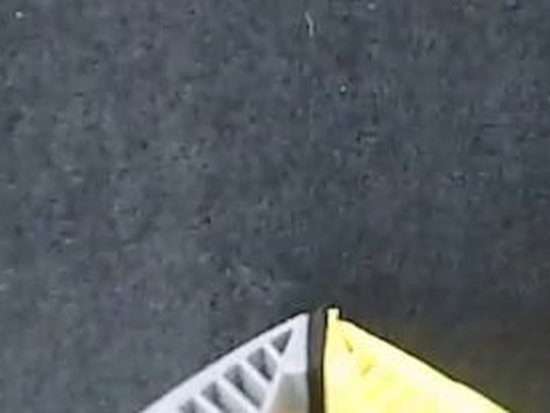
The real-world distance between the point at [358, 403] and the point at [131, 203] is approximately 2.1 inches.
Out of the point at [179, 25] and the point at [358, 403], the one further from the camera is the point at [179, 25].
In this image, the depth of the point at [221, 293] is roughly 5.5 inches.
